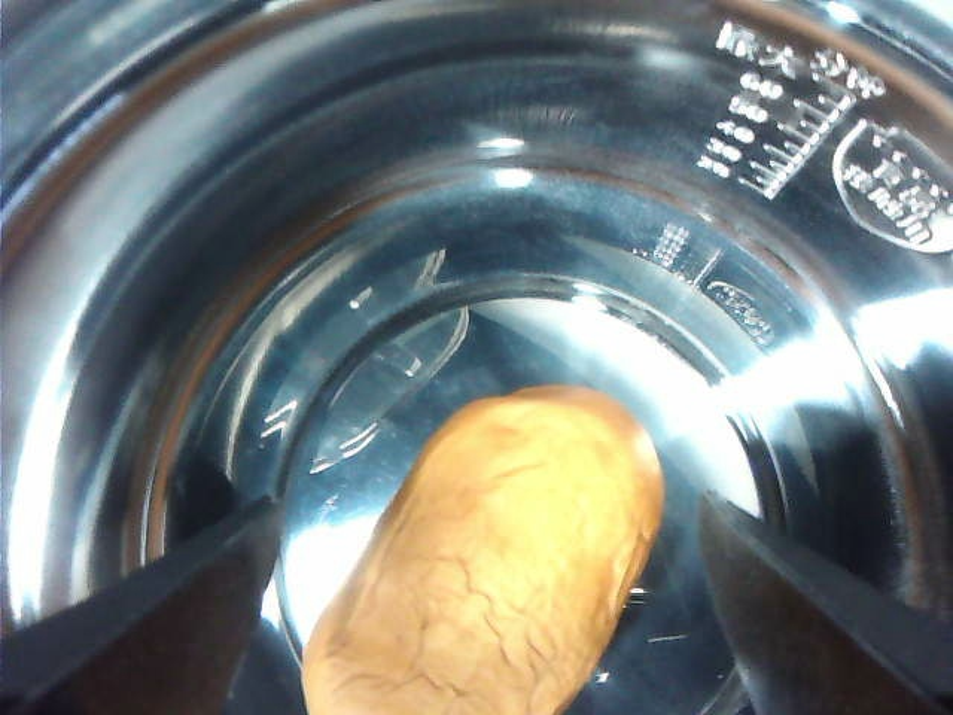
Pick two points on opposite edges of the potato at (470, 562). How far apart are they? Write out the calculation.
True size ≈ 4.5 cm
Edges: (386, 511), (605, 644)
Size in the image = √((605 − 386)² + (644 − 511)²) = 256 px
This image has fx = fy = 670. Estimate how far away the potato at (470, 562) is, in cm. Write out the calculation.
Distance from the camera = focal length × true size ÷ size in the image = 670 × 4.5 ÷ 256 = 11.8 cm
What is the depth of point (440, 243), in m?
0.177
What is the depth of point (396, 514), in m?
0.118
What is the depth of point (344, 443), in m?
0.189
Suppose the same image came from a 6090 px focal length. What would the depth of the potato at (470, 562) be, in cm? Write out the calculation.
Distance from the camera = focal length × true size ÷ size in the image = 6090 × 4.5 ÷ 256 = 107.1 cm
